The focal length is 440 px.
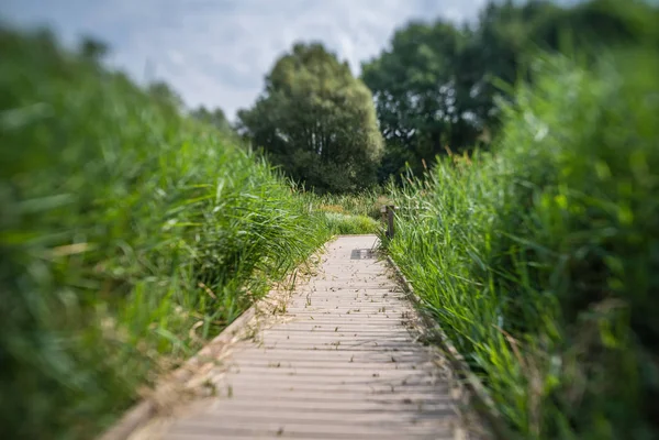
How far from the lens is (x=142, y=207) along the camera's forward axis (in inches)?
85.4

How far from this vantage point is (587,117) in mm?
1763

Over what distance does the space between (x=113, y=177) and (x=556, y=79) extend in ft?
6.77

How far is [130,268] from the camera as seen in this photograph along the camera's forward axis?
6.75 feet

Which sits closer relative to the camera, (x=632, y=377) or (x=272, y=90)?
(x=632, y=377)

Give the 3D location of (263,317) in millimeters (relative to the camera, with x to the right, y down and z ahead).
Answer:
(-576, 842, 3842)

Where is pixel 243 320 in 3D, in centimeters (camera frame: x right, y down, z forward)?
(-66, 77, 339)

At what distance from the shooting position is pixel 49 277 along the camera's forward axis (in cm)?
156

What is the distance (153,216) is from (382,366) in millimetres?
1650

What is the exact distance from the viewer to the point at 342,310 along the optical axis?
174 inches

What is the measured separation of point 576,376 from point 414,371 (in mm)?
1205

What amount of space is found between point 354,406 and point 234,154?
256 centimetres

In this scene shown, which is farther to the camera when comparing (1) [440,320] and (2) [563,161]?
(1) [440,320]

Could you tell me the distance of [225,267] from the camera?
3.43 metres

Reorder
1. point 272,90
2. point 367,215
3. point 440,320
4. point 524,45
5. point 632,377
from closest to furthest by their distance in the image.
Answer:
point 632,377
point 524,45
point 440,320
point 367,215
point 272,90

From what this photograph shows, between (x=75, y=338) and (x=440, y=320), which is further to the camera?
(x=440, y=320)

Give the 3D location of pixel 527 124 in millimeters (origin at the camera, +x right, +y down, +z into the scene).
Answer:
(1052, -504, 2354)

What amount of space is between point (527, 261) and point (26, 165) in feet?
7.71

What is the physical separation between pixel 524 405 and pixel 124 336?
1676 mm

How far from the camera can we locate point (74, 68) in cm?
188

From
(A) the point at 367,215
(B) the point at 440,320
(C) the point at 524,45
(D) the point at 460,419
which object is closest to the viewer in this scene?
(D) the point at 460,419

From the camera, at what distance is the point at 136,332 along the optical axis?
1.98 m

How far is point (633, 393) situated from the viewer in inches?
54.5
